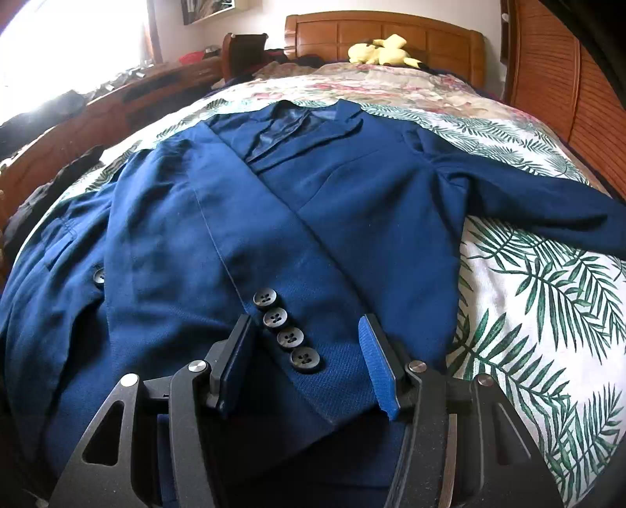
range to the cuff located at (337, 375):
9 centimeters
extra camera distance the spot at pixel (504, 234) compared to the spot at pixel (382, 308):
4 centimeters
d(the spot at pixel (192, 188), the cuff located at (337, 375)):
20 centimeters
further back: the dark blue suit jacket located at (372, 203) or the spot at pixel (127, 124):
the spot at pixel (127, 124)
